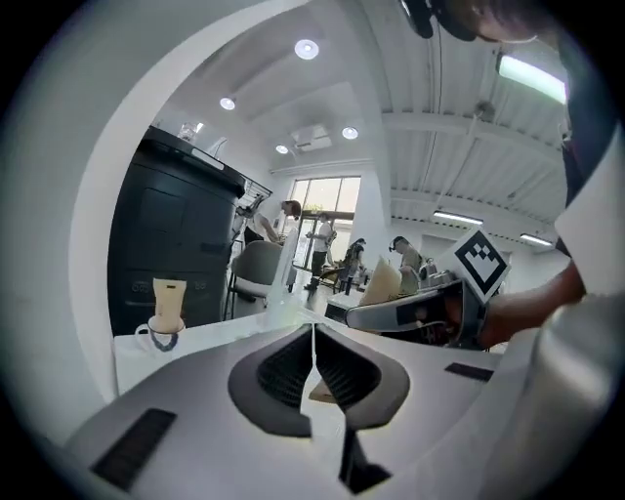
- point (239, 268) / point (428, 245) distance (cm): 494
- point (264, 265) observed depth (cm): 87
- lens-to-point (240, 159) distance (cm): 474
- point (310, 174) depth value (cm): 578
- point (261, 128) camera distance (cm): 417
